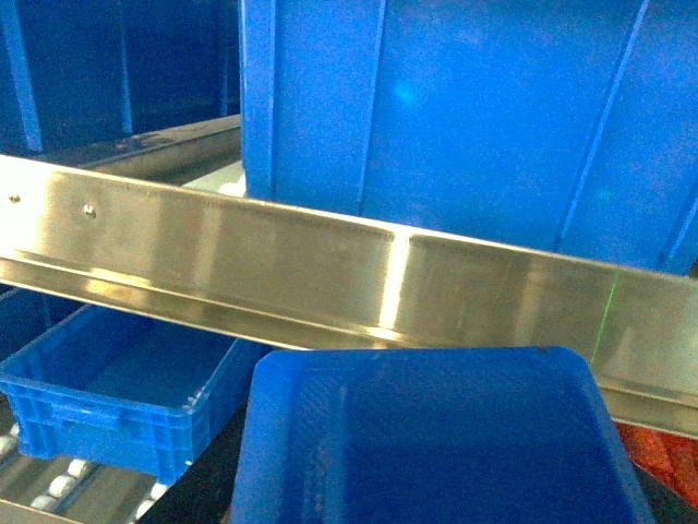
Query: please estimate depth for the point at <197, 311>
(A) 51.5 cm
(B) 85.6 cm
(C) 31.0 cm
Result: (C) 31.0 cm
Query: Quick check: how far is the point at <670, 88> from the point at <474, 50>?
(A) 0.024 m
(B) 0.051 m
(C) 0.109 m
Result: (C) 0.109 m
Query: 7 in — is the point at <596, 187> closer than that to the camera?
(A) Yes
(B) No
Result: (B) No
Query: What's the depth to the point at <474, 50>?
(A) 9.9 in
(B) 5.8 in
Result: (A) 9.9 in
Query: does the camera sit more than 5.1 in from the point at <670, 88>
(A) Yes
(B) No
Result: (A) Yes
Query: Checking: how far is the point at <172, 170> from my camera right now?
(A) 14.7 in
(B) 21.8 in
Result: (A) 14.7 in
